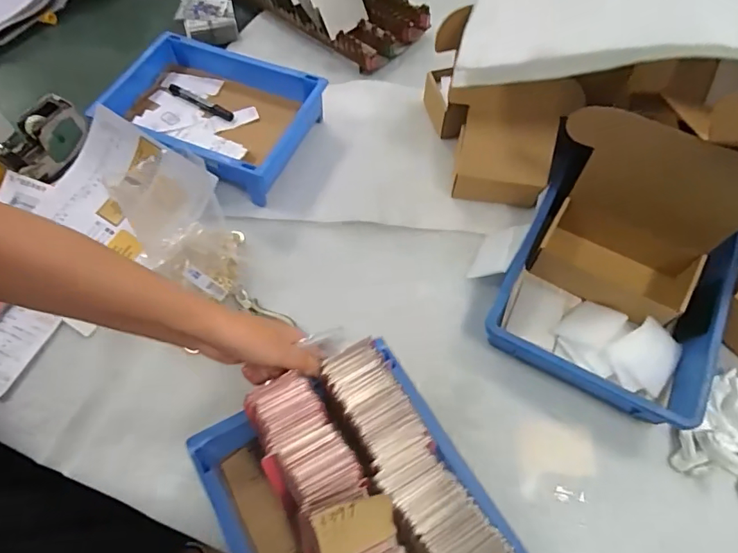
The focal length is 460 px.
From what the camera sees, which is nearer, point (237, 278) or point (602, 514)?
point (602, 514)

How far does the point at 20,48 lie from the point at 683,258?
1.204m

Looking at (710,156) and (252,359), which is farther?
(710,156)

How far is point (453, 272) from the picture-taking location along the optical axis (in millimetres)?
649

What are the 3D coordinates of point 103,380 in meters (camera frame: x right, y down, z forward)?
(-0.330, 0.129, 0.560)

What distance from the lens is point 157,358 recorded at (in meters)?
0.572

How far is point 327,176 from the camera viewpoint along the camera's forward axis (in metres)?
0.718

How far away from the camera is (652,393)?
1.831 ft

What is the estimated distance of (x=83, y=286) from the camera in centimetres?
36.5

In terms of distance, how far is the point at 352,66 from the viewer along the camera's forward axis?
851 mm

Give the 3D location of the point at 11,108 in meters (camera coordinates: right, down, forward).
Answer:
(-0.703, -0.330, 0.893)

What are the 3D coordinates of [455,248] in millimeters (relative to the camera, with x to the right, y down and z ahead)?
(123, -40, 668)

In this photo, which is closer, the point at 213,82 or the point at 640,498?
the point at 640,498

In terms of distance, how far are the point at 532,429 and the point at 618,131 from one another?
13.92 inches

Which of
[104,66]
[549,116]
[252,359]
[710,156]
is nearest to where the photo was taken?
[252,359]

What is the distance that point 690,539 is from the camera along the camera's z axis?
0.504 meters

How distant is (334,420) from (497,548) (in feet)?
0.527

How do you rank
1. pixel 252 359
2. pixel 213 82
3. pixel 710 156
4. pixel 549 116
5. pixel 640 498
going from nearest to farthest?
pixel 252 359 < pixel 710 156 < pixel 640 498 < pixel 549 116 < pixel 213 82

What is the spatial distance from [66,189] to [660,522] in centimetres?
89.4

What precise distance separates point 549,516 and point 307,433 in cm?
31.0

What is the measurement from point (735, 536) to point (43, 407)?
0.805m

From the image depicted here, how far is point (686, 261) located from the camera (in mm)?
614

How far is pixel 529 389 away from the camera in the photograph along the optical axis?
583 mm
